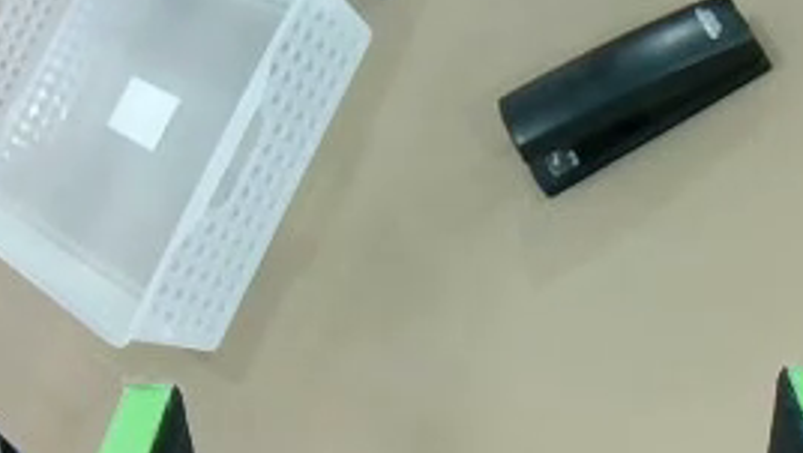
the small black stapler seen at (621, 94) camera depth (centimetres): 46
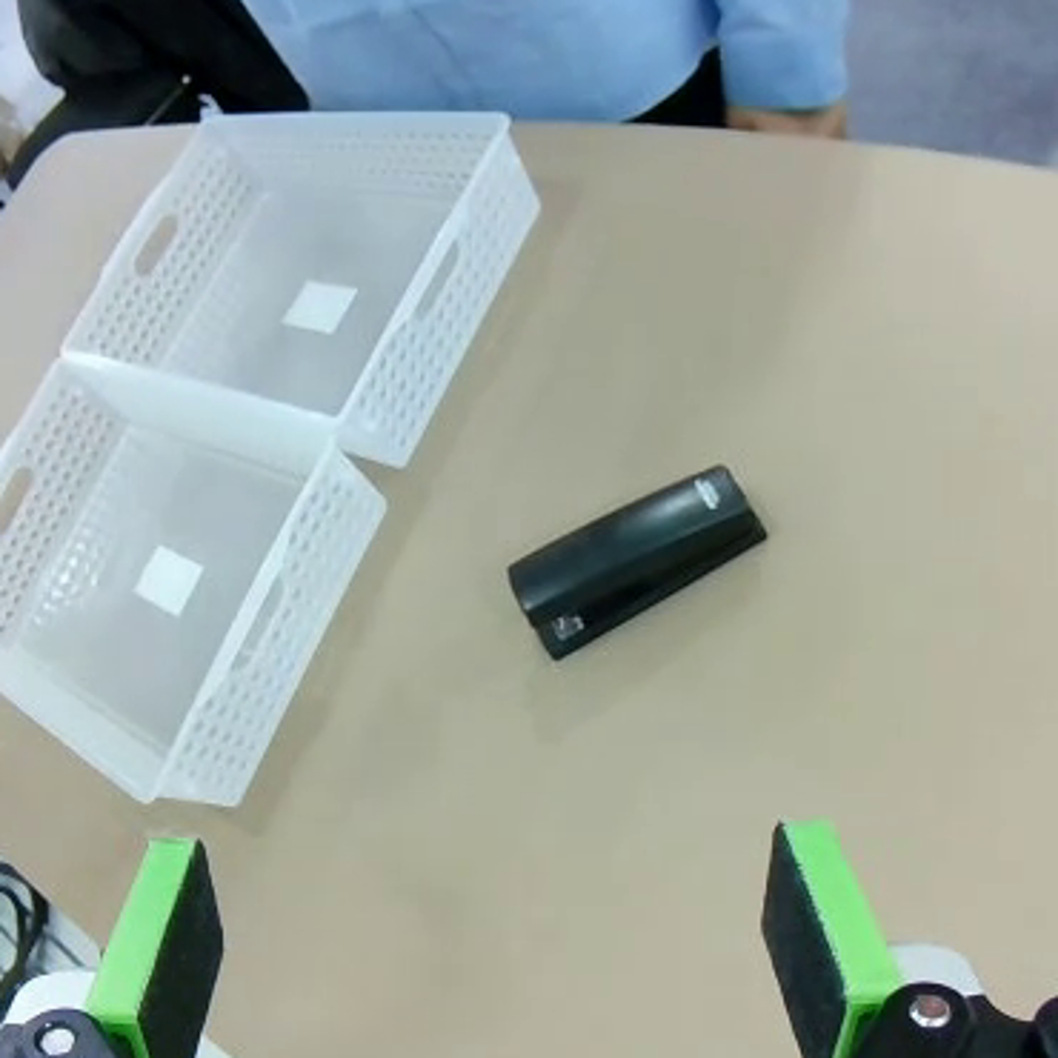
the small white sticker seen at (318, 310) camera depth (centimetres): 68
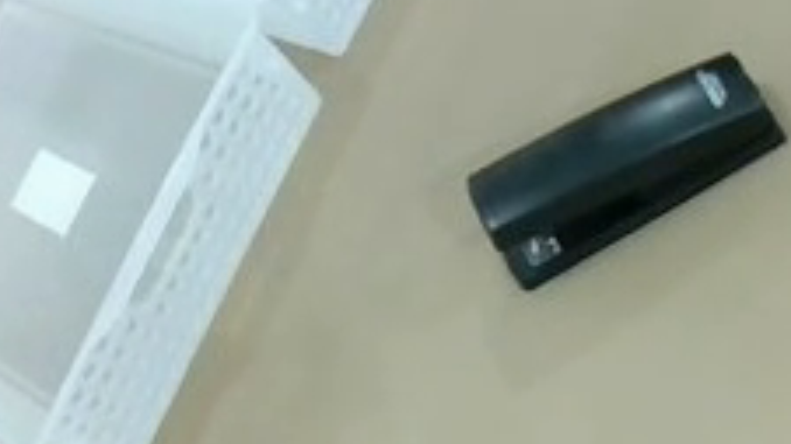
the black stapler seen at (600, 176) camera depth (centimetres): 46
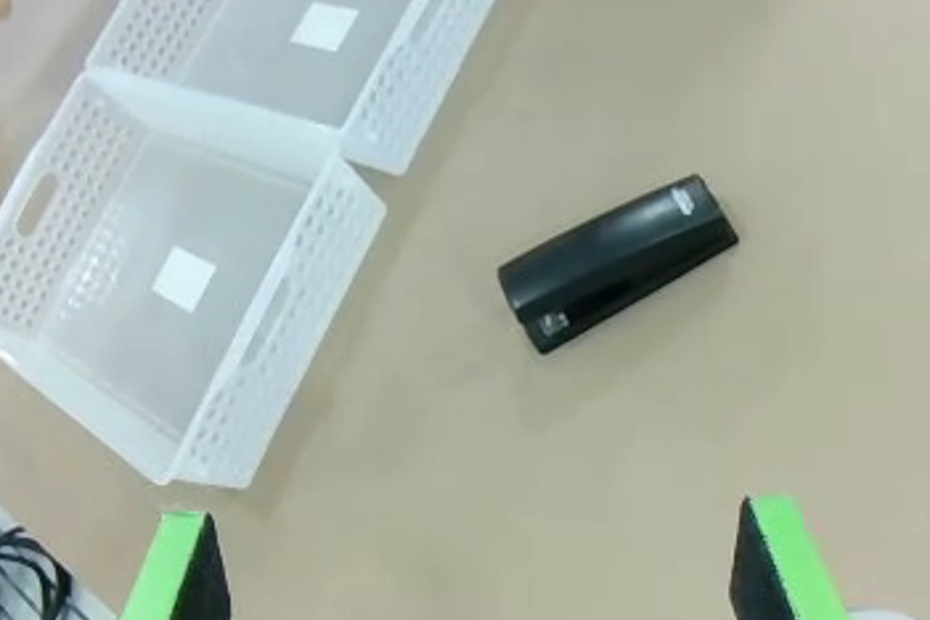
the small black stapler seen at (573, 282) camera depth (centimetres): 46
